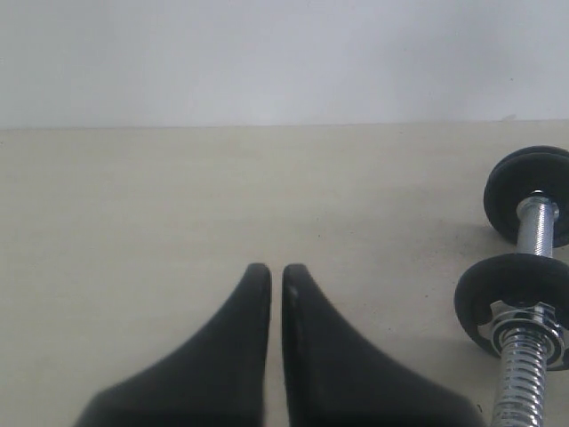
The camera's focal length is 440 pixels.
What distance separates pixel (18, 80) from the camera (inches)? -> 25.2 in
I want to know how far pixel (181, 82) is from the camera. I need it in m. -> 0.637 m
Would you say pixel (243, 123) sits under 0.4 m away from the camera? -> No
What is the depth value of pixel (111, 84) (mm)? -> 642 mm
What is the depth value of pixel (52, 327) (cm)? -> 35.2 cm
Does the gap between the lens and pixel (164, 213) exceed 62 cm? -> No
